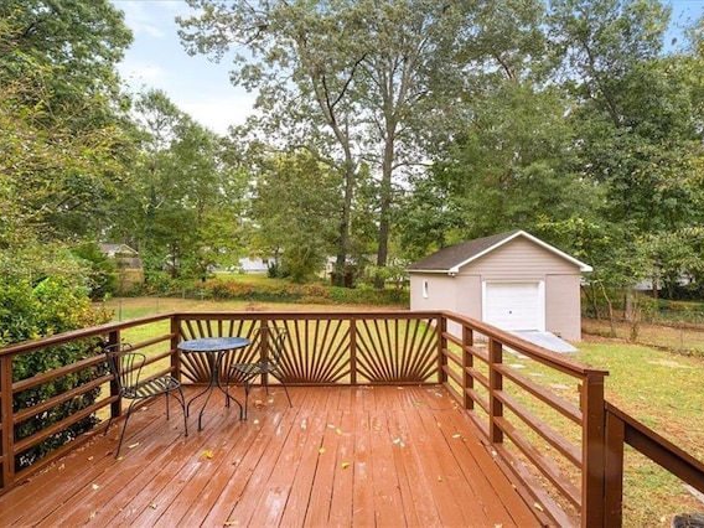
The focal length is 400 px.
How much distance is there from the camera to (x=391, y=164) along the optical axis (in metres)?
18.5

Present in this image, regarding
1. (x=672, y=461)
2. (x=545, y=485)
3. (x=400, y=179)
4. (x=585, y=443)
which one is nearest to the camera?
(x=672, y=461)

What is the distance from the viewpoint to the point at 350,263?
19.9 metres

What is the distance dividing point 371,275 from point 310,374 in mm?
13019

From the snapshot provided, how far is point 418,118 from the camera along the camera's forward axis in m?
17.0

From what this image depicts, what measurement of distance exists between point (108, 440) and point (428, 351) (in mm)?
3329

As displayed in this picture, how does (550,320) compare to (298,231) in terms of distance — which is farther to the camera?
(298,231)

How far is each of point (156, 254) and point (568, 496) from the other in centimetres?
2219

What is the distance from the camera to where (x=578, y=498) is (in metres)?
1.90

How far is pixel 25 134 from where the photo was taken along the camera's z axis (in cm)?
382

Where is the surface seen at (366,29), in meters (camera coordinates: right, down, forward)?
(0.56, -9.17, 15.59)

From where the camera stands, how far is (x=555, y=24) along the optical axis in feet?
56.1

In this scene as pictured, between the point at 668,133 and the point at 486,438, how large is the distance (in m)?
17.8

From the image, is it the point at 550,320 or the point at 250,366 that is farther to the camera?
the point at 550,320

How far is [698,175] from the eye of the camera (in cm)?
817

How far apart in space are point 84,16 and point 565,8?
18.0 metres

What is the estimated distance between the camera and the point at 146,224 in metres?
21.2

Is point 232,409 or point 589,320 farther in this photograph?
point 589,320

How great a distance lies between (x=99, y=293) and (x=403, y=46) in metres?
16.5

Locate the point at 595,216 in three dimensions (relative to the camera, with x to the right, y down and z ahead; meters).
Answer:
(8.93, -1.75, 14.61)

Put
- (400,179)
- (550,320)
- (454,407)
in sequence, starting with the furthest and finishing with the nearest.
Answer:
(400,179) > (550,320) > (454,407)

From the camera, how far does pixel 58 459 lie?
2.94m

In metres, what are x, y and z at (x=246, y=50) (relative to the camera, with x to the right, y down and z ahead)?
(-4.47, -9.03, 16.87)
